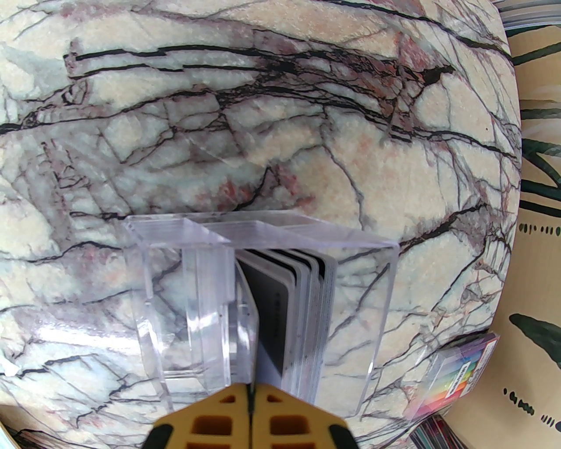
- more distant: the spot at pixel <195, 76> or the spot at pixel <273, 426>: The spot at pixel <195, 76>
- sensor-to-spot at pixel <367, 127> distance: 16.3 cm
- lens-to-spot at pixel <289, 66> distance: 14.5 cm
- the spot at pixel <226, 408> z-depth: 6.8 cm
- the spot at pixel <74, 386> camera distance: 15.7 cm
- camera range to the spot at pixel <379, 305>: 19.3 cm
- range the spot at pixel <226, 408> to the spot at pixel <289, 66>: 16.1 cm
